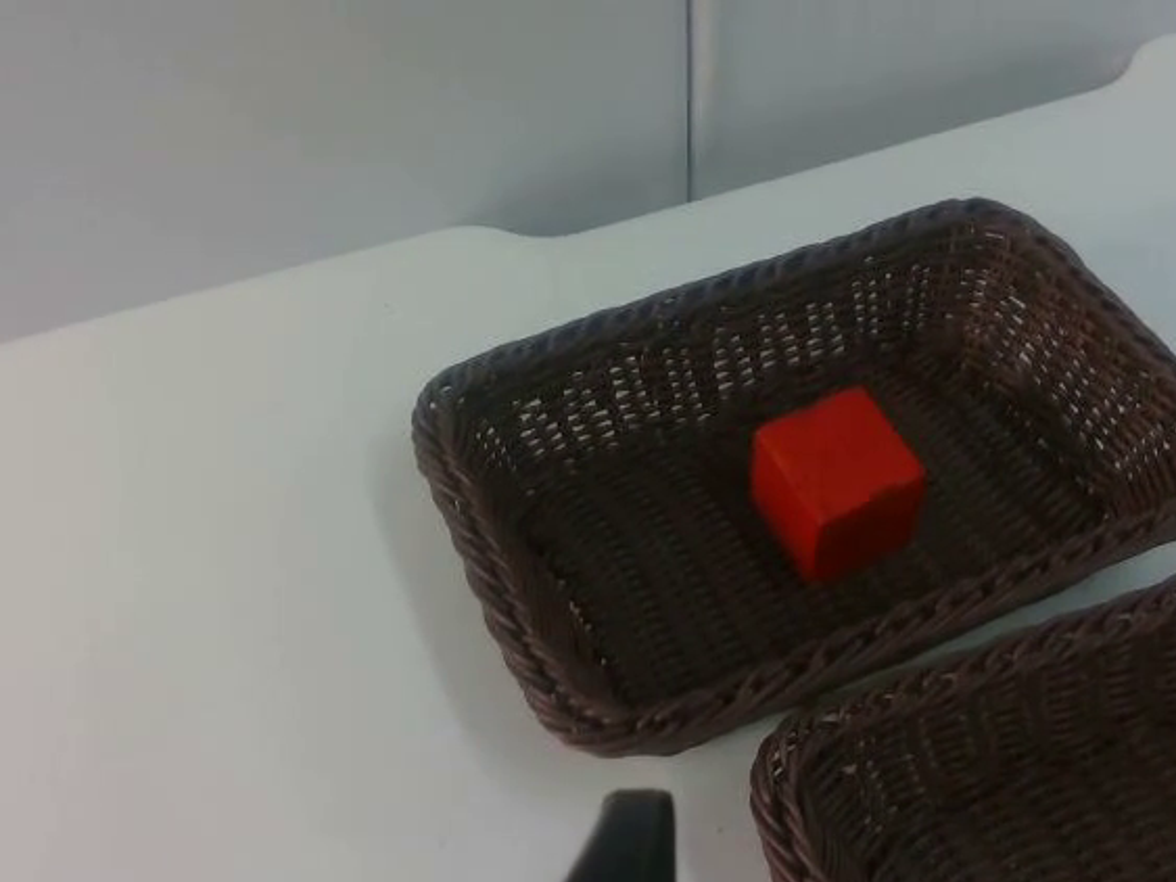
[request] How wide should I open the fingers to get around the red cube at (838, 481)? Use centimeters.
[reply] roughly 6.5 cm
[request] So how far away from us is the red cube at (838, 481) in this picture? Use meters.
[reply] 0.484 m or so.
